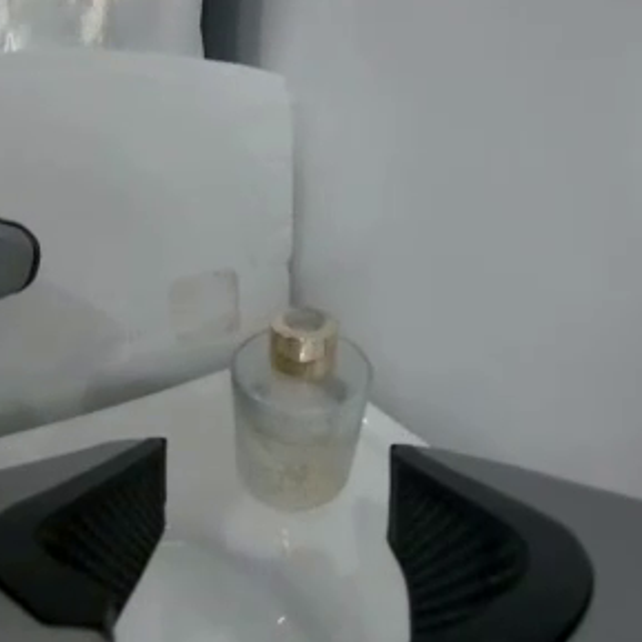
Width-wise, the bottle comes in at 58mm.
From the viewpoint of this photo, the bottle is 136mm away.
